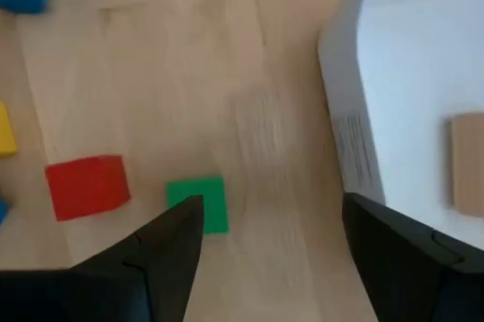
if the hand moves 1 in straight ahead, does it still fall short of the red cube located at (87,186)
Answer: Yes.
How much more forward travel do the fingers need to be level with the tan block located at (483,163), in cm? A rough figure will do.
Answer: About 6 cm, forward only.
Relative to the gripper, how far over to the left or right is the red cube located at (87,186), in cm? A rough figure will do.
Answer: Roughly 9 cm left for the red cube located at (87,186).
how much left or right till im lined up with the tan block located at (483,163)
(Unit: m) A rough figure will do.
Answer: It's 0.13 m right.
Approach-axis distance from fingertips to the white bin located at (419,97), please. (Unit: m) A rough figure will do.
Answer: Roughly 0.10 m.
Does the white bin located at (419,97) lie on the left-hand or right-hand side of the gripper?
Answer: The answer is right.
